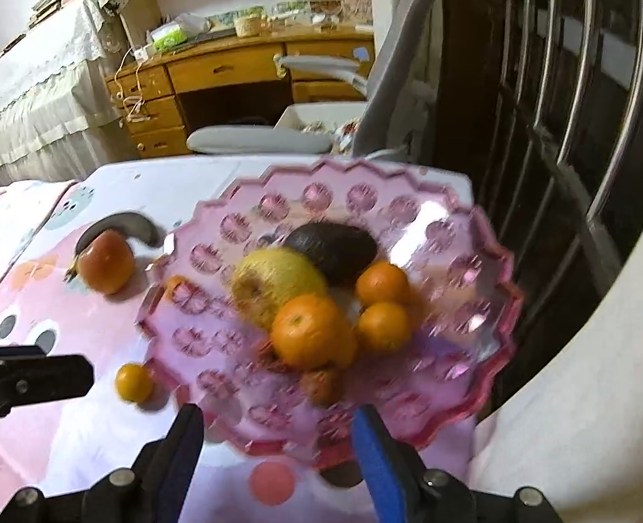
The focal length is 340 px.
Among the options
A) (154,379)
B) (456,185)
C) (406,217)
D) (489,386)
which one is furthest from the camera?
(456,185)

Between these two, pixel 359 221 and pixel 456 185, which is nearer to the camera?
pixel 359 221

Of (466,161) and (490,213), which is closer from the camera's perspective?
(490,213)

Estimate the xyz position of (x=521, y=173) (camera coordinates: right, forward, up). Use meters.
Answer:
(0.339, 0.496, 0.161)

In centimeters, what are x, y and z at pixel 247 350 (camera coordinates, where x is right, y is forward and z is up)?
(-5.5, 24.4, -6.6)

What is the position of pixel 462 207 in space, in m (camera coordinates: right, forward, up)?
(0.119, 0.271, 0.049)

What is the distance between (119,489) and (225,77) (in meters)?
1.330

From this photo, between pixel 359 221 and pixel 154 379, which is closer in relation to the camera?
pixel 154 379

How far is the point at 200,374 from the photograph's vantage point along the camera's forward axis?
19.7 cm

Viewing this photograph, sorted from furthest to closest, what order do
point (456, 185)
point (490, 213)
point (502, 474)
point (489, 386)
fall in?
point (490, 213)
point (456, 185)
point (489, 386)
point (502, 474)

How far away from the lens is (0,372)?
0.239 feet

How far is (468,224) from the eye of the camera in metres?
0.264

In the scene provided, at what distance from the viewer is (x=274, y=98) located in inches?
60.21

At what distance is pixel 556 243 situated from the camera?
1.175ft

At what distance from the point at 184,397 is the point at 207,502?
0.299 feet

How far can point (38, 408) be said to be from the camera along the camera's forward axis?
0.230m

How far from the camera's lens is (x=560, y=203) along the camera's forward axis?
0.351 m

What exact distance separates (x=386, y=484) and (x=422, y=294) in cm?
21.9

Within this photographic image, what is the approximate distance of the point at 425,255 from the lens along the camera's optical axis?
0.954ft

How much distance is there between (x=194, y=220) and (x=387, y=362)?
0.199 metres

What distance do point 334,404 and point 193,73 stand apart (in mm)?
1324

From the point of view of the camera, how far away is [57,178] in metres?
1.446

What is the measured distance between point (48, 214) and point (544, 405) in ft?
3.409
